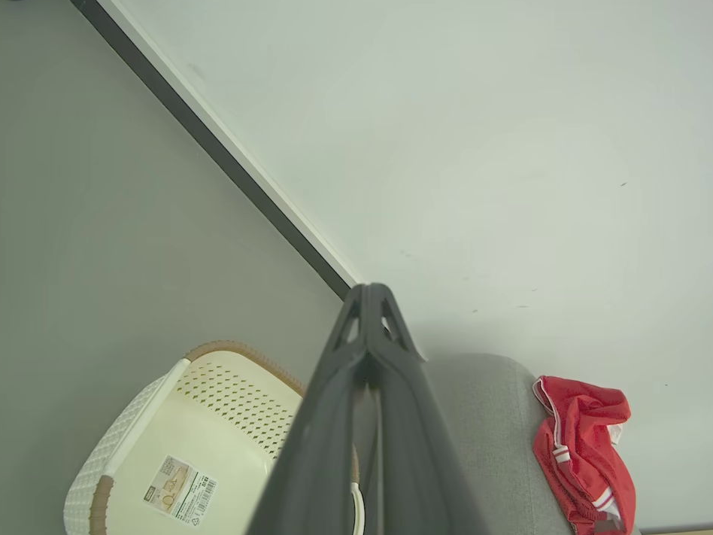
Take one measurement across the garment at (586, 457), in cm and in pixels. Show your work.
Physical size ≈ 12.5 cm
Endpoints: (536, 457), (619, 457)
Size in the image = 619 − 536 = 83 px
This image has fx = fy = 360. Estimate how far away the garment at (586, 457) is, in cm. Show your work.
Depth = focal length × physical size / size in the image = 360 × 12.5 / 83 = 54.2 cm
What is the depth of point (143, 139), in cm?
58.5
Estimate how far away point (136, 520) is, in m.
0.40
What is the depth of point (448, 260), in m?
0.72
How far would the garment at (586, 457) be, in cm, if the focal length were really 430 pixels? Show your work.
Depth = focal length × physical size / size in the image = 430 × 12.5 / 83 = 64.8 cm
